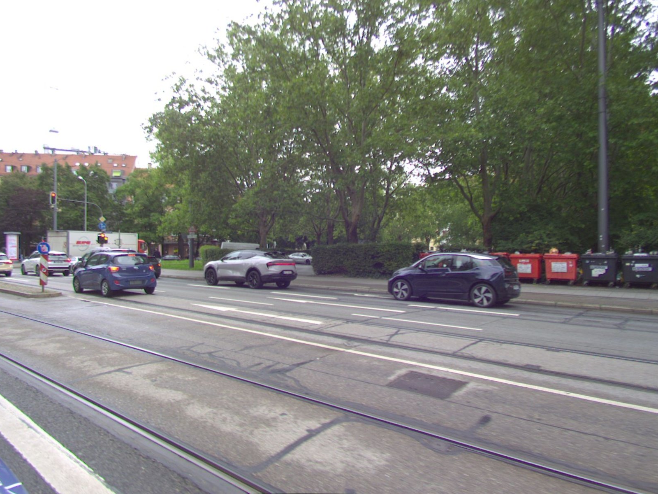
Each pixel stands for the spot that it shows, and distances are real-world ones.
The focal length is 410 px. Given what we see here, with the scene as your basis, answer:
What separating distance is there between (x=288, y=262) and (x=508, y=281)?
8523mm

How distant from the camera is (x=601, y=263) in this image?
1678 centimetres

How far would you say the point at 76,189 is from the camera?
202 ft

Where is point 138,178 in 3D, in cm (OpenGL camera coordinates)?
(-3233, 1120, -6774)

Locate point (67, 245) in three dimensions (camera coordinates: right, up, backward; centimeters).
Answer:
(-2434, 14, -3684)

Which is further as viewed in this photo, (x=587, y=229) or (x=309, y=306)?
(x=587, y=229)

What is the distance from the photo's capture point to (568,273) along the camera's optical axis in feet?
57.4

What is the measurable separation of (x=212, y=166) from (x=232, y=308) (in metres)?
24.6

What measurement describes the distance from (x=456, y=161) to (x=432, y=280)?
10196 millimetres

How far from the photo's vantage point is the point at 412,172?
41000 millimetres

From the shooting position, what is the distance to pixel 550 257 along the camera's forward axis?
17825 mm

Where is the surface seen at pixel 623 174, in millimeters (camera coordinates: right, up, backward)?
(13420, 3201, -19553)

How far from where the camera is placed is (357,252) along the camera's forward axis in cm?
2256

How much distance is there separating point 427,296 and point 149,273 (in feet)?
30.2

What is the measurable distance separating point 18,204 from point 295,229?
1645 inches

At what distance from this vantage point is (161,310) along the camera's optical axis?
1012cm

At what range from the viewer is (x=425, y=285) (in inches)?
512

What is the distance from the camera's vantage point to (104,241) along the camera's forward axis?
36163mm

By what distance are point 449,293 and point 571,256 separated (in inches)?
311

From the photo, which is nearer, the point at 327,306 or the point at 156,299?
the point at 327,306

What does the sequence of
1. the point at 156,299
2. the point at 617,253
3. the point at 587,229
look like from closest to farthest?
1. the point at 156,299
2. the point at 617,253
3. the point at 587,229

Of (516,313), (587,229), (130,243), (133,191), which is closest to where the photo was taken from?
(516,313)

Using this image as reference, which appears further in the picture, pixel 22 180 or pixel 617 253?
pixel 22 180
